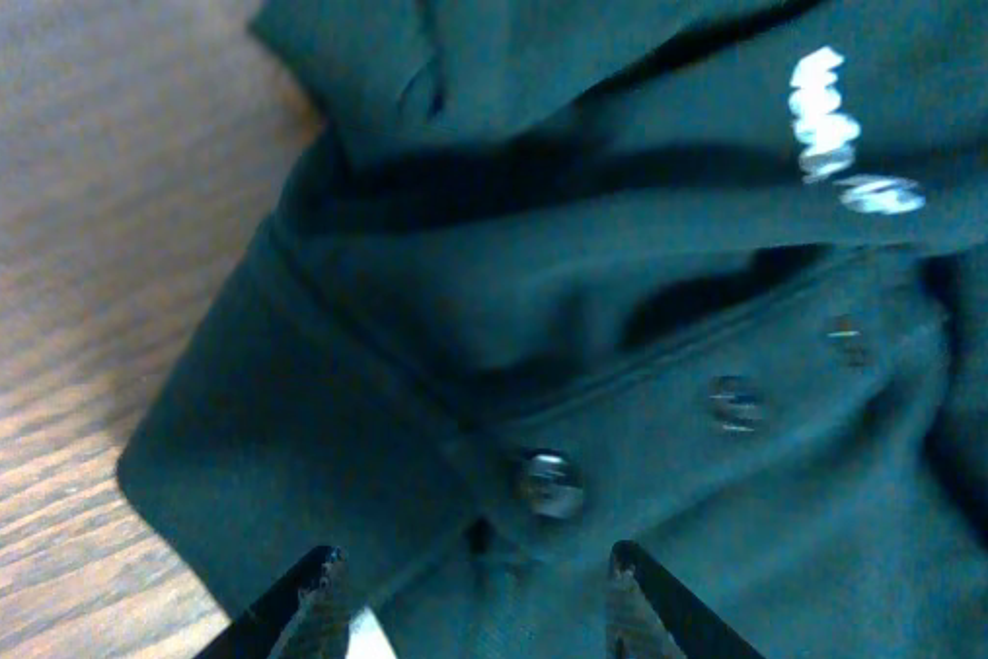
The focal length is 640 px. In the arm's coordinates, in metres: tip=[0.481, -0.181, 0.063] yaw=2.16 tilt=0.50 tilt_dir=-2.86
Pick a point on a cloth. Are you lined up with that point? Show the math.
Cloth: at (667, 242)
Going straight down, the gripper lands at: (435, 530)
Gap right in the picture ≈ 0.050 m
Gap up in the picture ≈ 0.059 m
Picture right, in the arm's axes = (cos(yaw), sin(yaw)) = (cos(2.16), sin(2.16)) = (-0.556, 0.831)
Picture up, in the arm's axes = (-sin(yaw), cos(yaw)) = (-0.831, -0.556)
Move = gap right × picture right + gap up × picture up = 0.050 × (-0.556, 0.831) + 0.059 × (-0.831, -0.556) = (-0.077, 0.009) m
New position = tip + move = (0.481, -0.181) + (-0.077, 0.009) = (0.404, -0.172) m
Length of the move = √((-0.077)² + 0.009²) = 0.078 m
Lined up (within 0.02 m)? 0.078 ≥ 0.02, so no
